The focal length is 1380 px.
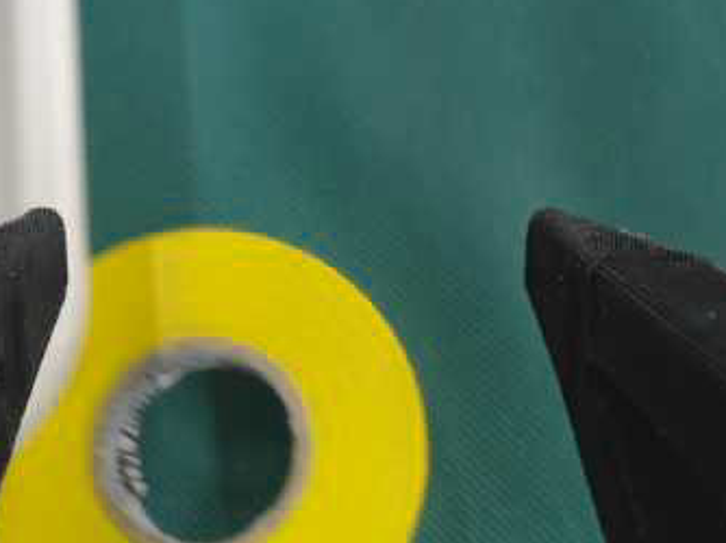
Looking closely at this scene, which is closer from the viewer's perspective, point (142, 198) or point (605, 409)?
point (605, 409)

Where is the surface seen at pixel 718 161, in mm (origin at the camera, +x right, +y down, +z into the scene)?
(64, -20, 257)

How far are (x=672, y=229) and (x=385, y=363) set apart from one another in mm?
62

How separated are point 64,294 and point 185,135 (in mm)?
87

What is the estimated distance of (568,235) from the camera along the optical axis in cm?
15.0

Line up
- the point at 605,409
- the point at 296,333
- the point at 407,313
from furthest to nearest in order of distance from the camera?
the point at 407,313 > the point at 296,333 > the point at 605,409

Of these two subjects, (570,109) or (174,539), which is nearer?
(174,539)

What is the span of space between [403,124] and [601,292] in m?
0.12

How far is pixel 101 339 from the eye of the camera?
0.23m

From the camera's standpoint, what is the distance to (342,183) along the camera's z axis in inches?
10.06

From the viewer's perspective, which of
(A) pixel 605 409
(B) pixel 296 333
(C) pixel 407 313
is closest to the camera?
(A) pixel 605 409

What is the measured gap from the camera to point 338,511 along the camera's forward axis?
0.733ft

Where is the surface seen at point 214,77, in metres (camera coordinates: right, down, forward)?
(-0.028, -0.037, 0.260)

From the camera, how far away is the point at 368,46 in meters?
0.26

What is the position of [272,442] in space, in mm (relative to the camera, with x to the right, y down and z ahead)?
(-16, 30, 245)

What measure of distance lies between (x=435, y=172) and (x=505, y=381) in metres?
0.04

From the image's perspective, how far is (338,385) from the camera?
0.23 metres

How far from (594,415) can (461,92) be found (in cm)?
12.5

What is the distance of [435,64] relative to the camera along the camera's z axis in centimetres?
26.1

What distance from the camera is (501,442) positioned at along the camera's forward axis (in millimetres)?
246

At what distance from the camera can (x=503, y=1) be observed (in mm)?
263

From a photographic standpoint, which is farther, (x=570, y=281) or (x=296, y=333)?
(x=296, y=333)

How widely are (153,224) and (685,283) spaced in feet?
0.46
